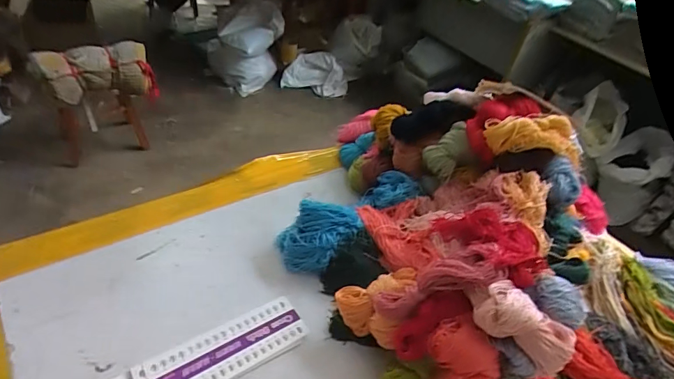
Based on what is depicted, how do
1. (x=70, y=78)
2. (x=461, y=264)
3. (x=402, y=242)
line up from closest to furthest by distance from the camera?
1. (x=461, y=264)
2. (x=402, y=242)
3. (x=70, y=78)

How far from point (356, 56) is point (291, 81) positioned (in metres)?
0.444

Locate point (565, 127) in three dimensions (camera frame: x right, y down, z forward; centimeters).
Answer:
(43.1, -11.6, 77.8)

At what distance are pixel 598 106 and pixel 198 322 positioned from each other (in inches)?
87.28

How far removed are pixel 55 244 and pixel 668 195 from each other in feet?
8.390

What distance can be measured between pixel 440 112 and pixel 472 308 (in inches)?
19.05

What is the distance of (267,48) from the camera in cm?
214.6

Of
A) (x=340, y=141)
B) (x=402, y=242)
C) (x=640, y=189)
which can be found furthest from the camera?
(x=640, y=189)

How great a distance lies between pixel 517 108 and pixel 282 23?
156.4 centimetres

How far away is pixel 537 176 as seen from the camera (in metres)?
0.748

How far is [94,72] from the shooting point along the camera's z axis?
5.194ft

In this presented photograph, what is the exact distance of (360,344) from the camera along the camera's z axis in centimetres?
68.4

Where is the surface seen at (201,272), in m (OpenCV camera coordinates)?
(-0.243, 0.149, 0.738)

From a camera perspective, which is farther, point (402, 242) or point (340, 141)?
point (340, 141)

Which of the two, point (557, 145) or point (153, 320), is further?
point (557, 145)

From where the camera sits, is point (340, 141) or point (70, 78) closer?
point (340, 141)

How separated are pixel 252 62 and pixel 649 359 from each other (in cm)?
195.7

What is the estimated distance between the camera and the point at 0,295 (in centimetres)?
65.0

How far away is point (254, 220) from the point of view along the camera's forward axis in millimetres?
838

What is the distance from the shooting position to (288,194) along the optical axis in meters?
0.891

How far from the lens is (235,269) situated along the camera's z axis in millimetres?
751

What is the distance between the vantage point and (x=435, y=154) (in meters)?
0.828

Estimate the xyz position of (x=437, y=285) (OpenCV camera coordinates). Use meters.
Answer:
(0.142, 0.137, 0.586)
